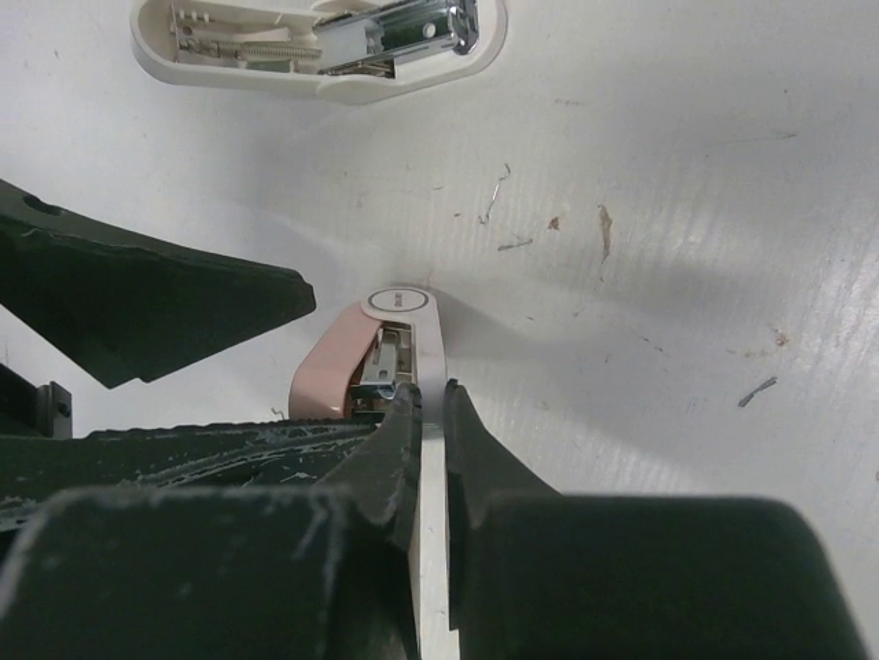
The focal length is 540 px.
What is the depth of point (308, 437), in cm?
13.0
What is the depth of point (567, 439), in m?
0.180
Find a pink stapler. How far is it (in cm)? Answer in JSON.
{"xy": [382, 343], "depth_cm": 16.8}
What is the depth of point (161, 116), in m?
0.259
